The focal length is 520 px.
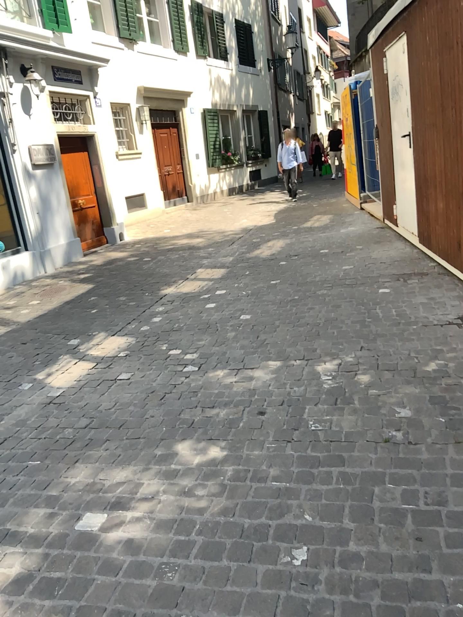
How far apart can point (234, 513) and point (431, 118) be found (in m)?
3.62

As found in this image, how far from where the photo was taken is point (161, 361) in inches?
146

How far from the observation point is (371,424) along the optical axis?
2.46 m

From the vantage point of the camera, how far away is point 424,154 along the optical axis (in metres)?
4.59

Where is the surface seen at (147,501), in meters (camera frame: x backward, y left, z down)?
(-2.16, 0.36, 0.81)

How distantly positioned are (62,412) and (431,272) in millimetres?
3467

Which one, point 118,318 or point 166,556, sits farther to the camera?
point 118,318

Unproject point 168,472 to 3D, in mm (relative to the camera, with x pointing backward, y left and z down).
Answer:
(-2346, 289, 752)

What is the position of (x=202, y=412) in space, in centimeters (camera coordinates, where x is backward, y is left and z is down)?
(-287, 17, 58)

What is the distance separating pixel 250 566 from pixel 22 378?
259cm

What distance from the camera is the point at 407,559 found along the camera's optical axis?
1671mm

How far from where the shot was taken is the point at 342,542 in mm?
1771

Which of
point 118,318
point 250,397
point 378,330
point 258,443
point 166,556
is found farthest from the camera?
point 118,318

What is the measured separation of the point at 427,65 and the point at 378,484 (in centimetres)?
358

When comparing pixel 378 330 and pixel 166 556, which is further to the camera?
pixel 378 330

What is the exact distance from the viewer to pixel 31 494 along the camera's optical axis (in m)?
2.36

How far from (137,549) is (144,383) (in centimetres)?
155

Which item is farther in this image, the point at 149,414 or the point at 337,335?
the point at 337,335

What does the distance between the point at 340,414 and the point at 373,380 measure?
1.32 ft

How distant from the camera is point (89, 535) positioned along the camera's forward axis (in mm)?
2016

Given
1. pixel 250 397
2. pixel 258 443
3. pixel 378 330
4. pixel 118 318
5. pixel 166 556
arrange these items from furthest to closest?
pixel 118 318
pixel 378 330
pixel 250 397
pixel 258 443
pixel 166 556

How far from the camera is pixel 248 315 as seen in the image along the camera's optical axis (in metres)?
4.40

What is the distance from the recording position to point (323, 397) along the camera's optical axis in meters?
2.79
